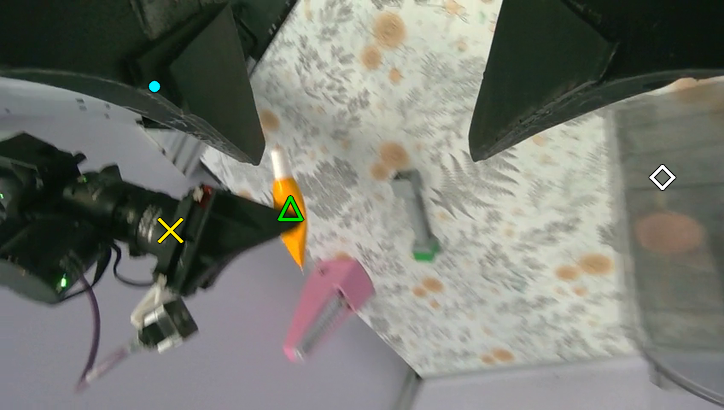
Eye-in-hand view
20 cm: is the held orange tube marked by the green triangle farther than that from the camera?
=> yes
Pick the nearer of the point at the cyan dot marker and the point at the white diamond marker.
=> the point at the cyan dot marker
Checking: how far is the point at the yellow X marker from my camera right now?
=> 31.5 cm
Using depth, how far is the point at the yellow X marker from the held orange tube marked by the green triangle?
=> 10.4 cm
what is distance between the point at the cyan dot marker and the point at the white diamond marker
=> 35.3 cm
